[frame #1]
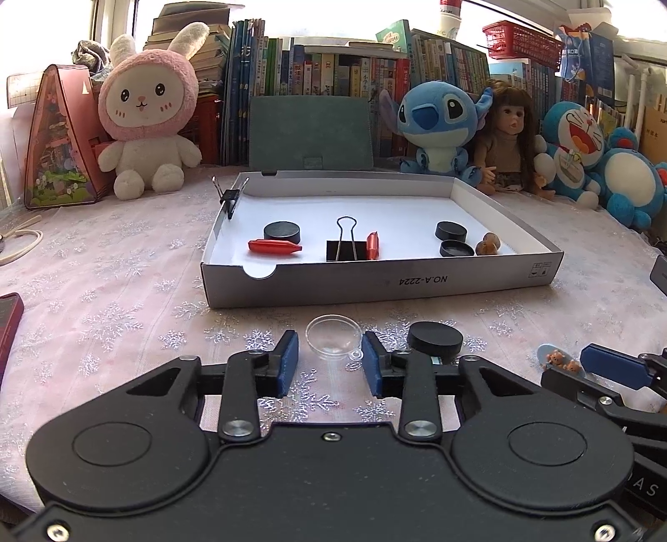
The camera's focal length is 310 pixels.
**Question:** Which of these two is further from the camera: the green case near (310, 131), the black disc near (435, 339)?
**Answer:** The green case

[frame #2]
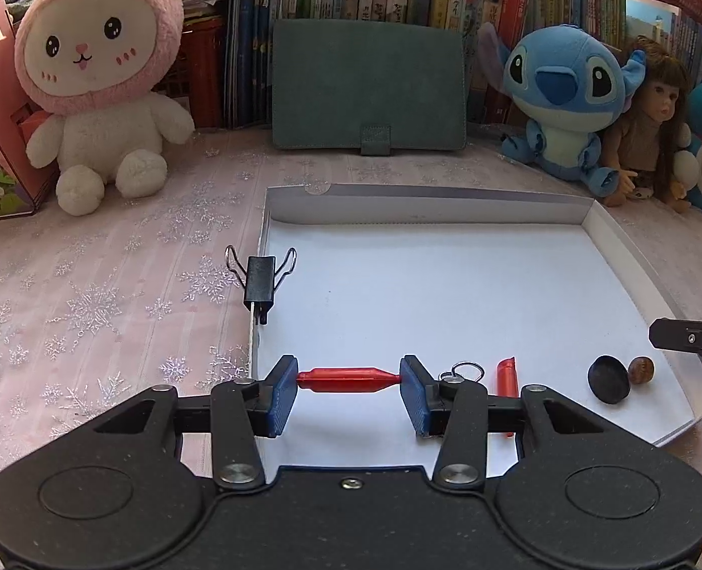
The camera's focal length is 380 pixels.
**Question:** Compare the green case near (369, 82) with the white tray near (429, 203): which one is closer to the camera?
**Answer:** The white tray

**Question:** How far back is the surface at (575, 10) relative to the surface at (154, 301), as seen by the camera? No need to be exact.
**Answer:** 15 centimeters

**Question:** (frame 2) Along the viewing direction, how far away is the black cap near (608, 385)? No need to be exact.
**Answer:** 20 centimeters

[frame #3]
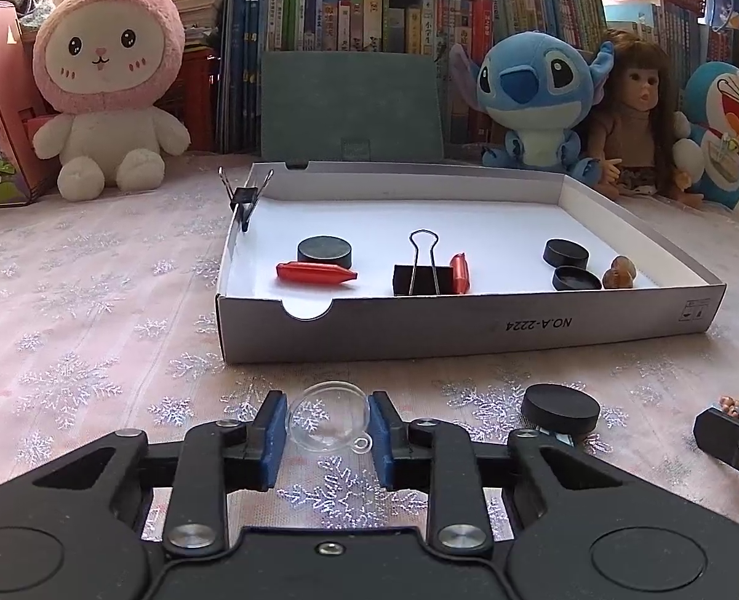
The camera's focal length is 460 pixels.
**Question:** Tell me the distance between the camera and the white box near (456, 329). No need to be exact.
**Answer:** 20 centimeters

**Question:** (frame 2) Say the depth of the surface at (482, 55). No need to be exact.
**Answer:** 38 centimeters

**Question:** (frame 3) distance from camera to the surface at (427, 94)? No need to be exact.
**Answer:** 52 centimeters

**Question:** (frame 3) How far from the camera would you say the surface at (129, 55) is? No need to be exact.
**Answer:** 36 centimeters

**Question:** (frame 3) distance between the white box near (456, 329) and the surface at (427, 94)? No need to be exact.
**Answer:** 42 centimeters

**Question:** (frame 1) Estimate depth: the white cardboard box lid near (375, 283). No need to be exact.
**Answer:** 21 centimeters

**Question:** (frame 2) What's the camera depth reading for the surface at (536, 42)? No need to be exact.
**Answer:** 31 centimeters

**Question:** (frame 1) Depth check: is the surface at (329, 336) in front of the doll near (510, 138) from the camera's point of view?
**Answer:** Yes

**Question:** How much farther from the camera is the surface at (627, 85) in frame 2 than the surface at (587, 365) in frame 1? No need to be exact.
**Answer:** 16 centimeters

